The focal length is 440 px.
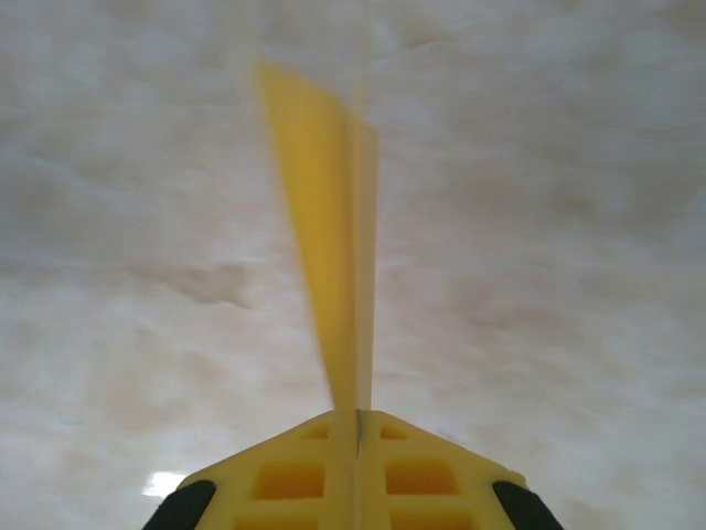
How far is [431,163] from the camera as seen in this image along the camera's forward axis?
26.0cm

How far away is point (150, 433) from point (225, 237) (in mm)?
127

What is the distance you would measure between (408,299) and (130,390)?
0.585ft

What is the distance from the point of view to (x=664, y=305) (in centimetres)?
24.1

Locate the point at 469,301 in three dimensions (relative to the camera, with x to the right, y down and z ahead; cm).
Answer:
(6.7, 1.9, 25.1)

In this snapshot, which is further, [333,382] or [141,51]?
[141,51]

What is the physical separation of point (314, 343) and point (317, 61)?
6.94 inches

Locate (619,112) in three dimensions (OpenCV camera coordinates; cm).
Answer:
(15.7, -9.3, 25.3)

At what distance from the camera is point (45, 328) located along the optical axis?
10.76 inches

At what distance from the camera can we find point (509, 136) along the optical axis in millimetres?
258

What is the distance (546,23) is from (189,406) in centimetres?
31.8

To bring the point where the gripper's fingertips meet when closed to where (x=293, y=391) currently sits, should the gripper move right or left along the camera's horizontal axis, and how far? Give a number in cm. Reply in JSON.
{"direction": "left", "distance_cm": 3.5}

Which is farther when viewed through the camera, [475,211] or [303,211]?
[303,211]

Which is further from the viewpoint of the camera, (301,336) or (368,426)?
(301,336)

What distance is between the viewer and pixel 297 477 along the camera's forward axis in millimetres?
71

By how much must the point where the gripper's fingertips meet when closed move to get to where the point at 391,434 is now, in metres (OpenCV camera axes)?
(0.006, -0.005, -0.014)

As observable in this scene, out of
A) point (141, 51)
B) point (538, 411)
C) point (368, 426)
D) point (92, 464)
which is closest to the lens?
point (368, 426)

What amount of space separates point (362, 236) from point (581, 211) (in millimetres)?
129

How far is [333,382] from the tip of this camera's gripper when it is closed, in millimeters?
175

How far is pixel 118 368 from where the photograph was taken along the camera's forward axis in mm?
266

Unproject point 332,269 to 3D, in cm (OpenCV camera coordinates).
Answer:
(-1.3, 0.0, 27.6)

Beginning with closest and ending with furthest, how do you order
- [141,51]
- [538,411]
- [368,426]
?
[368,426] → [538,411] → [141,51]

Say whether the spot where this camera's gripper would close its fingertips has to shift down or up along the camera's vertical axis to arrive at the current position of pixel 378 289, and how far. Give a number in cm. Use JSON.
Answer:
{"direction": "up", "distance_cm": 2.3}

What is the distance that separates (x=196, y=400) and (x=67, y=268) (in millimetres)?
120

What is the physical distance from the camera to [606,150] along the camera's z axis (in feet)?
0.826

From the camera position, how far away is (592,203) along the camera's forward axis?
0.819ft

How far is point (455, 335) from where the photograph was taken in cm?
25.0
